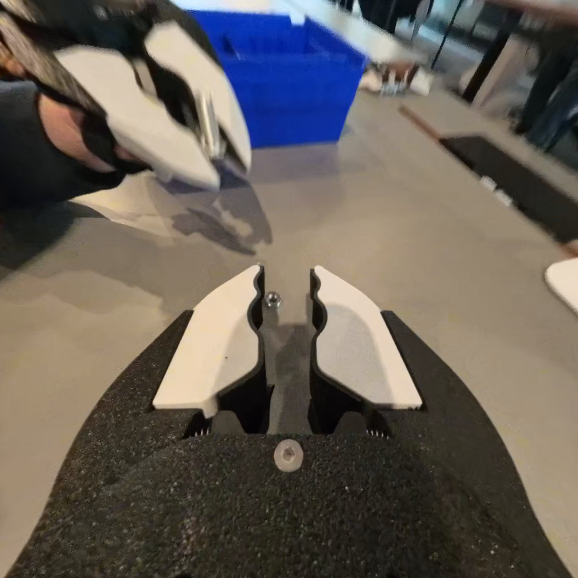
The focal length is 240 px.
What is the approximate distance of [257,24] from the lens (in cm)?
38.6

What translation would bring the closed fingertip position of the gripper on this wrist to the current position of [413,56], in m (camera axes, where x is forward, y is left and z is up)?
(0.443, -0.300, 0.550)

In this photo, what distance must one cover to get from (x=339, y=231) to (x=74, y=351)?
255mm

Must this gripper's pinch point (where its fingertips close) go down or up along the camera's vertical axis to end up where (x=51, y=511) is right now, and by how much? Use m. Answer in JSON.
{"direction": "down", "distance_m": 0.051}

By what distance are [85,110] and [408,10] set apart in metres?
3.701

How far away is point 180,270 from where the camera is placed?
0.729 ft

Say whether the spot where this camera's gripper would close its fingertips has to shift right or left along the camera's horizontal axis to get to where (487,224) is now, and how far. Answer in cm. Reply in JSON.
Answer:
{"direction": "right", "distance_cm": 24.3}

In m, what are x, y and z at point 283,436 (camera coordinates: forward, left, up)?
(0.052, 0.001, -0.031)

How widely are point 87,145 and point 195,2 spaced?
3.131 ft

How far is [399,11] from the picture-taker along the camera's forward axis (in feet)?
7.751

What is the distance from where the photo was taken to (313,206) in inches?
11.37

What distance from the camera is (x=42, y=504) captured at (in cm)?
13.1

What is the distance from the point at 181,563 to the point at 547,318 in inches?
12.57

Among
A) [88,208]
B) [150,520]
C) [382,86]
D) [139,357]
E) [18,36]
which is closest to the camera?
[150,520]

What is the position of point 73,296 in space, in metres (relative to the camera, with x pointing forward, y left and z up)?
(0.199, 0.177, -0.007)

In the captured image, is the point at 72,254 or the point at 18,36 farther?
the point at 72,254

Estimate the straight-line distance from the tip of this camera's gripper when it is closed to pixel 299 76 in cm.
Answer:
27.6

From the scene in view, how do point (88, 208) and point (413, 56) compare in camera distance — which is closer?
point (88, 208)

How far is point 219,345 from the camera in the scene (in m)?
0.078

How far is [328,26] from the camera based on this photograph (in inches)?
27.39

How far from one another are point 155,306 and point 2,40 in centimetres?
15.8

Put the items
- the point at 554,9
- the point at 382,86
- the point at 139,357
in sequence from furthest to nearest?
the point at 554,9 > the point at 382,86 > the point at 139,357

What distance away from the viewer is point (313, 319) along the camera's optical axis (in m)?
0.112

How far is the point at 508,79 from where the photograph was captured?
1858 mm

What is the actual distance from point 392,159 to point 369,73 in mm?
312

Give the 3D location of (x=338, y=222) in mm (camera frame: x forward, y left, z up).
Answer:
(276, -57, 76)
